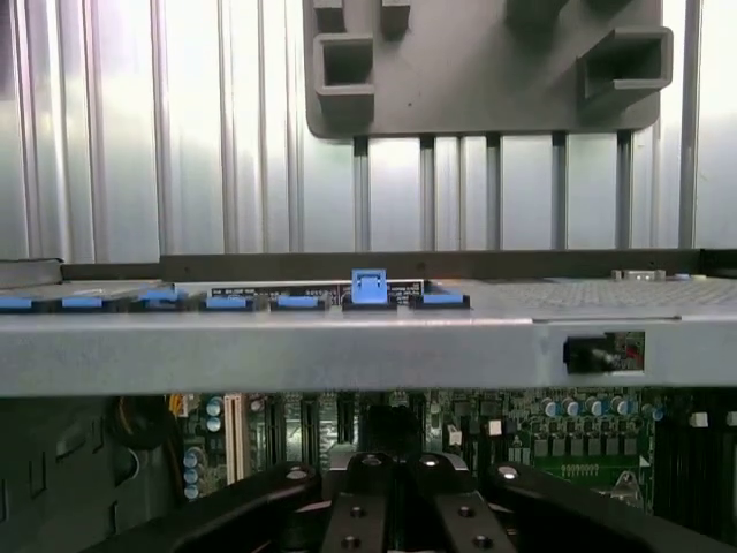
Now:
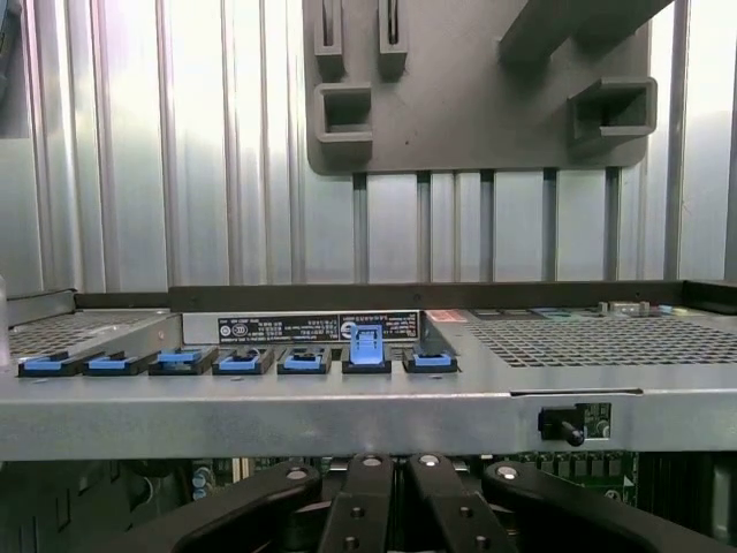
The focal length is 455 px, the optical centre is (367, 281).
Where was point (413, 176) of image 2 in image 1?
[417, 141]
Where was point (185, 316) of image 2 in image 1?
[177, 285]
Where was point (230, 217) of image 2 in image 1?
[226, 183]
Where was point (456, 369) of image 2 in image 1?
[468, 306]
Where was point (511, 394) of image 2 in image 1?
[534, 321]
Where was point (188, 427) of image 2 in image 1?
[169, 359]
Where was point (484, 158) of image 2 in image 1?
[490, 119]
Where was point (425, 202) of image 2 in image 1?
[429, 170]
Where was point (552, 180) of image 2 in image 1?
[561, 146]
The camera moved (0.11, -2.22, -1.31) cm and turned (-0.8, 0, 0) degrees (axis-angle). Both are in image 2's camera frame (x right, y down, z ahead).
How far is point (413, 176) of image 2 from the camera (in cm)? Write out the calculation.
Match in image 1: (417, 141)
Lens distortion: small
Without the rotation = (417, 141) rotated by (0.8, 0, 0) degrees = (417, 134)
Shift in y = 134 - 176 = -42 px
Pixels from centre = 134 - 281 = -147 px
Depth = (focal length * move down - pixels from centre * move ahead) / shift = (455 * (-2.22) - (-147) * (-1.31)) / (-42) = (-1010.1 - 192.57) / (-42) = -1202.67 / (-42) = 28.6 cm
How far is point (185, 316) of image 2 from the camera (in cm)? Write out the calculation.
Match in image 1: (177, 285)
Lens distortion: small
Without the rotation = (177, 285) rotated by (0.8, 0, 0) degrees = (177, 279)
Shift in y = 279 - 316 = -37 px
Pixels from centre = 279 - 281 = -2 px
Depth = (focal length * move down - pixels from centre * move ahead) / shift = (455 * (-2.22) - (-2) * (-1.31)) / (-37) = (-1010.1 - 2.62) / (-37) = -1012.72 / (-37) = 27.4 cm
